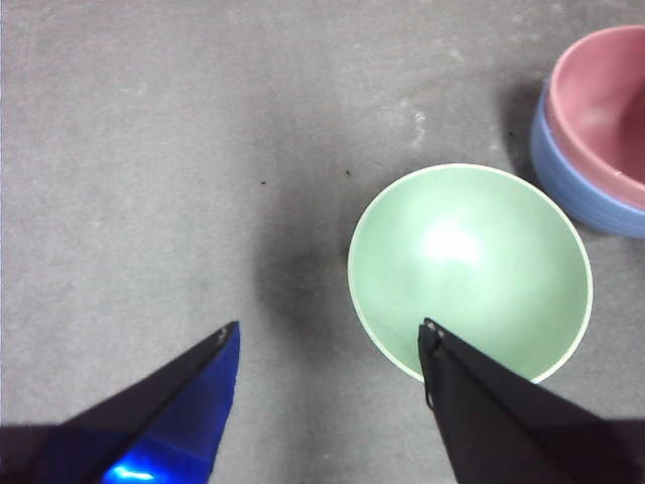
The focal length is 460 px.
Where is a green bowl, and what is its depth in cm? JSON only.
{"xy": [462, 246], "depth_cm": 35.8}
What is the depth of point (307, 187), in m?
0.396
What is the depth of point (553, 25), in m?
0.444
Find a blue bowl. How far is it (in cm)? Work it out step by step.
Pixel: (586, 202)
Edges: (533, 121), (621, 234)
Span in the image = sqrt((621 - 533)^2 + (234 - 121)^2) = 143 px
Real span: about 10.0 cm
Distance from the camera = focal length * real span / span in the image = 460 * 10.0 / 143 = 32.2 cm
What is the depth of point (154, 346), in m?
0.356
